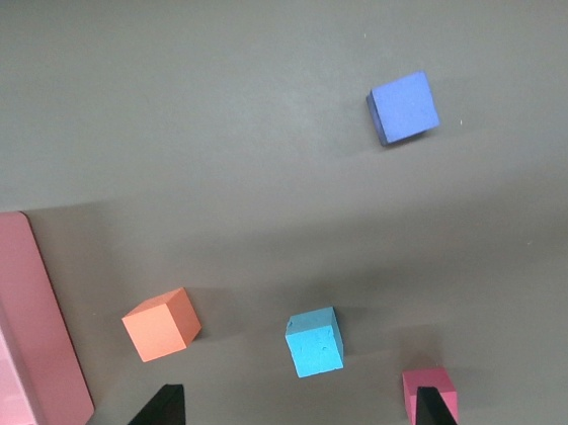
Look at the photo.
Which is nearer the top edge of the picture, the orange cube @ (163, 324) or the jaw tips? the orange cube @ (163, 324)
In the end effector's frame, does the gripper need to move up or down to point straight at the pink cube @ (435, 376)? down
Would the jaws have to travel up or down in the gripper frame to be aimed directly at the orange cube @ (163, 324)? down
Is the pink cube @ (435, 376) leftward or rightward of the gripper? right
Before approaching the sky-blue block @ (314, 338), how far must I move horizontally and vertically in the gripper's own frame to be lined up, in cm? 0.5 left, 7.3 down
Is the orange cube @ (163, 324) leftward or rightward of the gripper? left
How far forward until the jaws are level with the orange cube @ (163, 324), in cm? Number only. 30.1
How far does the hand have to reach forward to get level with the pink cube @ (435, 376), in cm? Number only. 34.9
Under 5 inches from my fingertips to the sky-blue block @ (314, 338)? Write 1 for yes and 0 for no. 0
